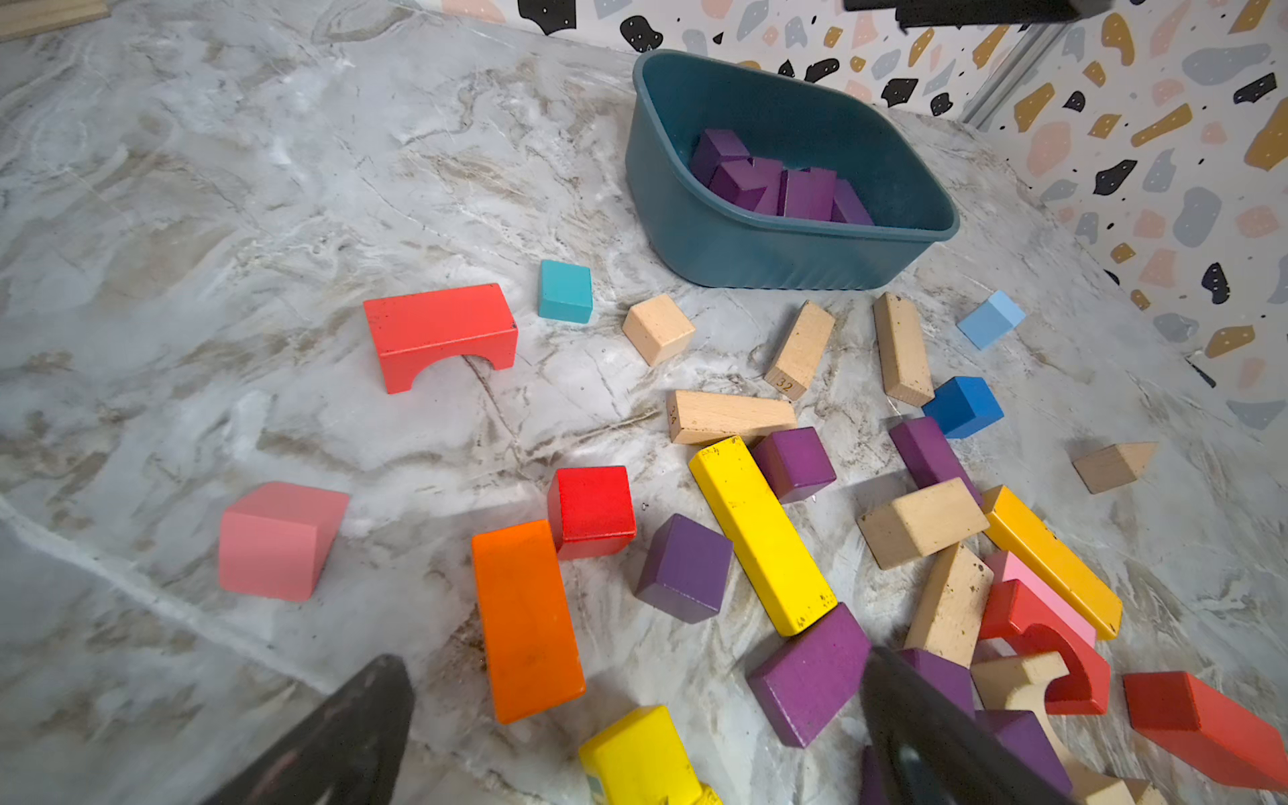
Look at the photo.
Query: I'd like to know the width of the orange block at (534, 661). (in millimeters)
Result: About 28 millimeters across.
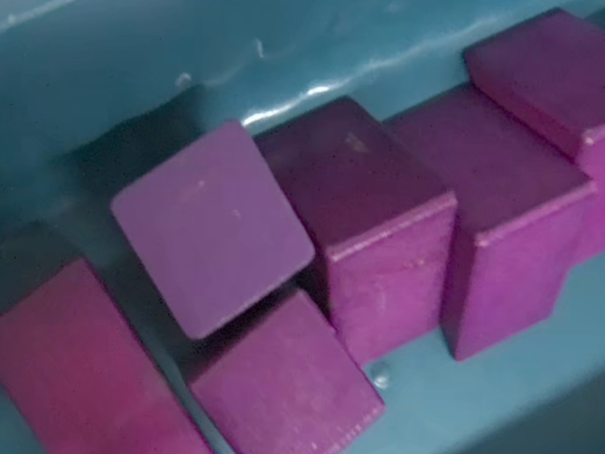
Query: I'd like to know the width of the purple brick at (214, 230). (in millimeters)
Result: About 28 millimeters across.
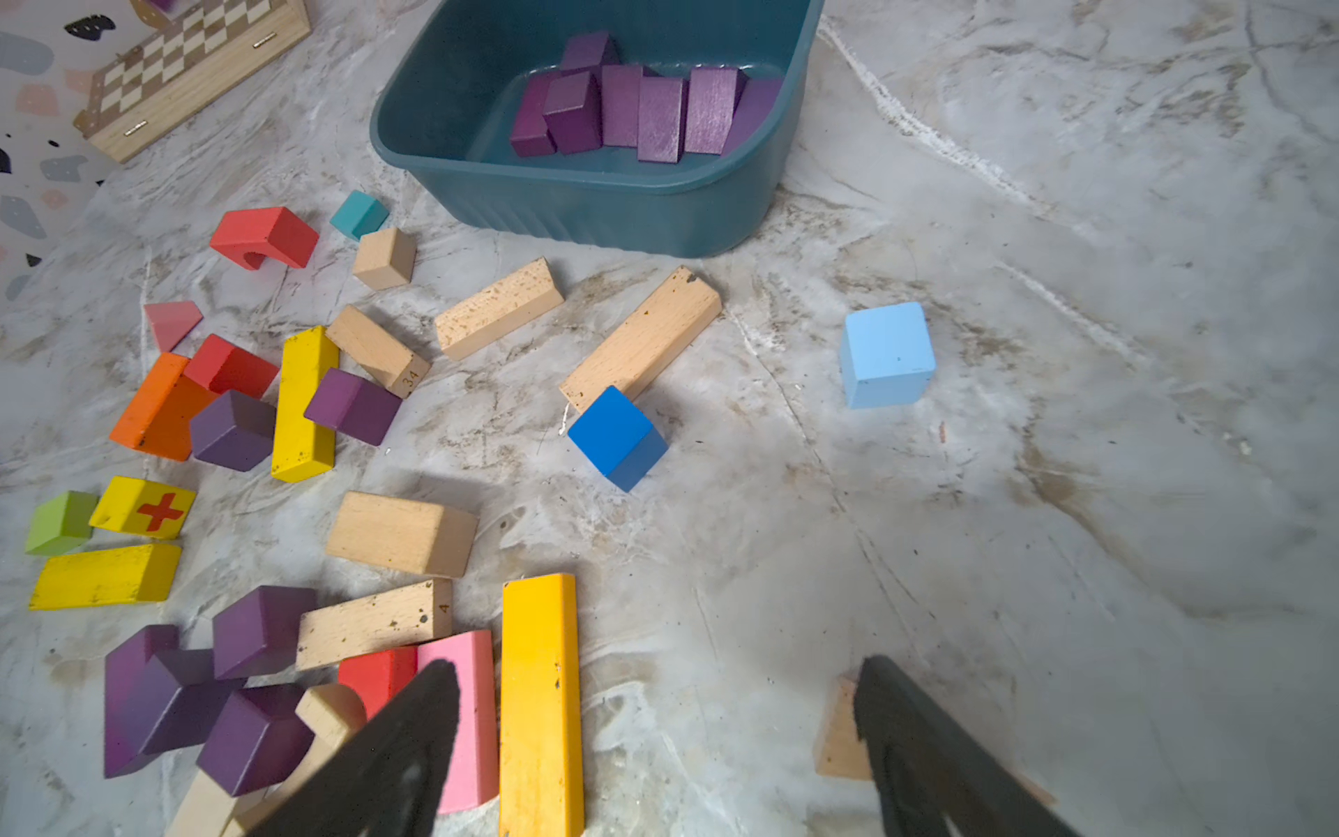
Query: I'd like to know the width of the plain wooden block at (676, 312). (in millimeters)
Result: About 31 millimeters across.
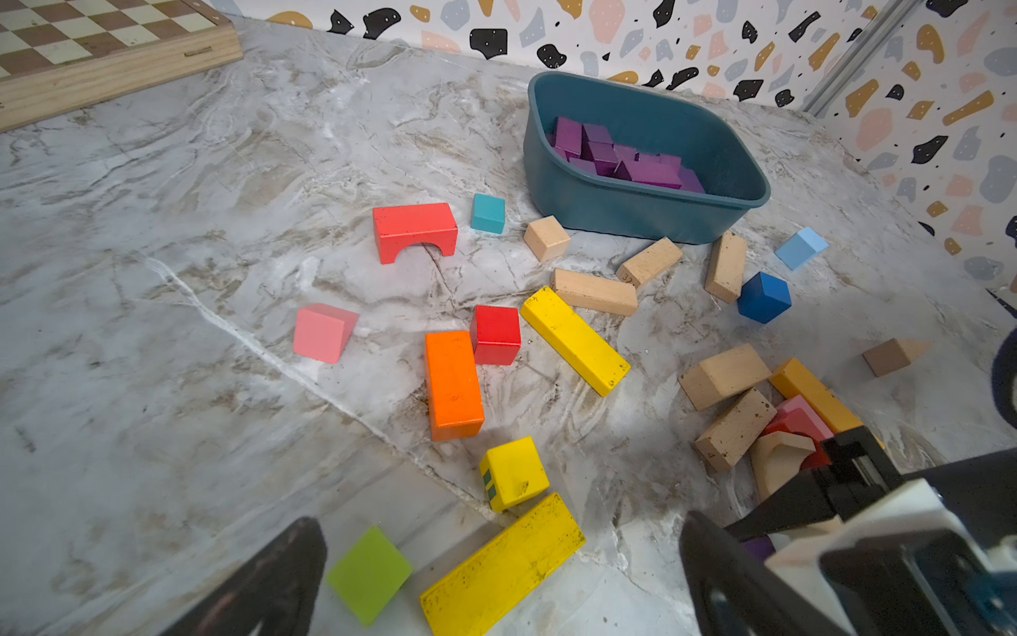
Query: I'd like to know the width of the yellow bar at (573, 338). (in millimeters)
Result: About 31 millimeters across.
